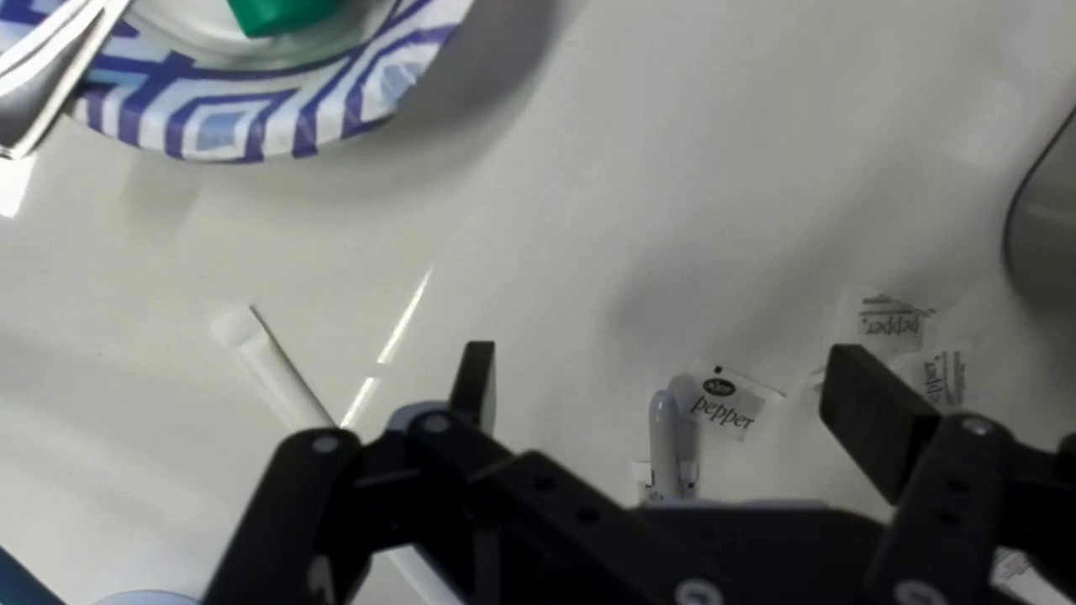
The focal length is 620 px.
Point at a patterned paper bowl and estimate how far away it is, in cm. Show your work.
Pixel: (245, 106)
Edges: (87, 81), (416, 81)
Size in pixels = 416 - 87 = 329 px
True size: about 8.3 cm
Depth = focal length * true size / size in pixels = 620 * 8.3 / 329 = 15.6 cm
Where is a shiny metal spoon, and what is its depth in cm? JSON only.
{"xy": [46, 61], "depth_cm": 14.9}
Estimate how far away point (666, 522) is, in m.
0.091
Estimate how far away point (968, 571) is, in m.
0.073
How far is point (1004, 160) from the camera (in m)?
0.208
